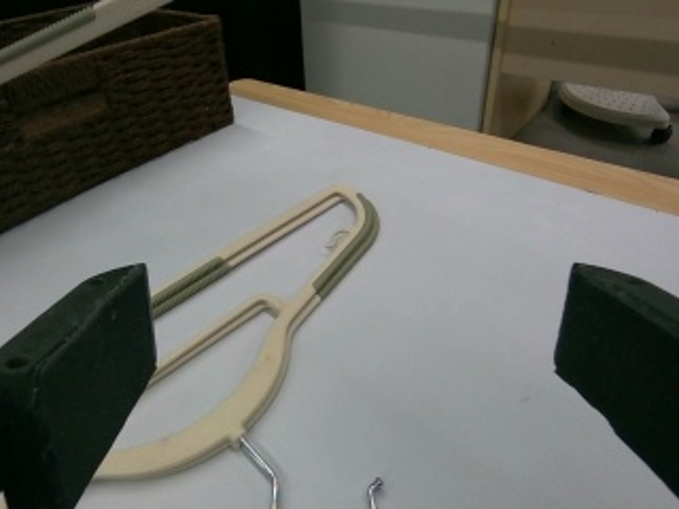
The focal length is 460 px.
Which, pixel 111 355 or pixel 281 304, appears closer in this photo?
pixel 111 355

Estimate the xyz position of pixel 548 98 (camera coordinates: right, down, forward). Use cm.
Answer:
(86.0, -64.5, 194.8)

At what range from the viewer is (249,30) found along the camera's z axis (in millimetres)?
1571

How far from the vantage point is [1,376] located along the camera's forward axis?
5.7cm

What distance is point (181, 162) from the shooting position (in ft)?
1.57

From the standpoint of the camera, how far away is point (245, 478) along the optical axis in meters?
0.22

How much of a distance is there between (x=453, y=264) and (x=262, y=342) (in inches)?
5.71

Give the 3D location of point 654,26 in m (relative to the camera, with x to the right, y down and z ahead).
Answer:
(0.758, -0.551, 1.150)

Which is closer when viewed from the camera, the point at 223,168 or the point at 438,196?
the point at 438,196

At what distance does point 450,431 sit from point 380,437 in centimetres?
3.5

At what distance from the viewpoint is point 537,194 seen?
394 millimetres

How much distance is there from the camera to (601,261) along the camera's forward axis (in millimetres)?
326

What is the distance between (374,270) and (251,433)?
0.14 m

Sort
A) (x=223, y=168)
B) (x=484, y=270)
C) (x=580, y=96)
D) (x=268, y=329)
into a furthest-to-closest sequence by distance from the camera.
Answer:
(x=580, y=96), (x=223, y=168), (x=484, y=270), (x=268, y=329)

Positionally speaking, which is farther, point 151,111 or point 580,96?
point 580,96

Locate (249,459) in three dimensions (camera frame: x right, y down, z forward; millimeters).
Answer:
(-45, 103, 228)

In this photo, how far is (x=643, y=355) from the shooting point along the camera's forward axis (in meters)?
0.08

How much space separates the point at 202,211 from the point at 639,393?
37.4 cm

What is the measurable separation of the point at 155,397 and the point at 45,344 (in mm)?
215

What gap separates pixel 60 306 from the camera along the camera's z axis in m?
0.07

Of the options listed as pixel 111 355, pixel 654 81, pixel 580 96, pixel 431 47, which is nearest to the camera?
pixel 111 355

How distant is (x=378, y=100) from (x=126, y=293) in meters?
1.75

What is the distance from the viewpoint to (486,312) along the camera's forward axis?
0.30 m
